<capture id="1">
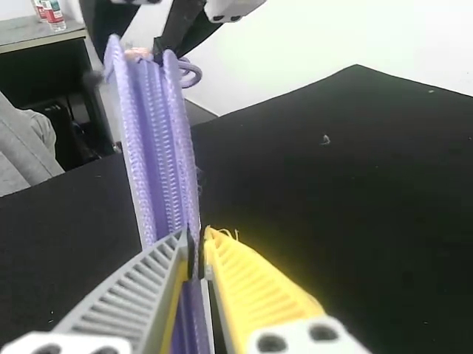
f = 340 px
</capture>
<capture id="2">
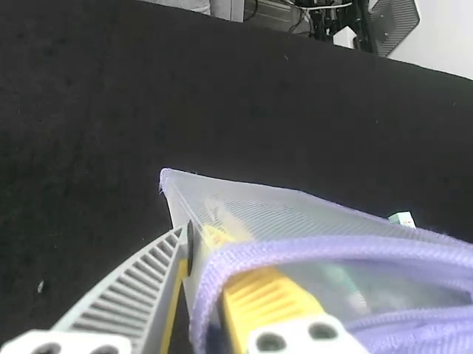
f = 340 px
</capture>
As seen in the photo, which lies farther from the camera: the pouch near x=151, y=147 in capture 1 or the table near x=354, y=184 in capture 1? The table.
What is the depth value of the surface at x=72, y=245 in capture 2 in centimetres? 27.6 centimeters.
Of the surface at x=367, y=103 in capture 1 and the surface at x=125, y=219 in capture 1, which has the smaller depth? The surface at x=125, y=219 in capture 1.
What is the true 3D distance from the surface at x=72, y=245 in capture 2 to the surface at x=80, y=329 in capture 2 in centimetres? 21.9 centimeters.
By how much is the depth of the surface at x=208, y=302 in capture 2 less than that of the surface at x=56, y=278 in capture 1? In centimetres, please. 20.6 centimeters.
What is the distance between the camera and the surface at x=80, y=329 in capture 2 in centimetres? 7.9 centimeters.
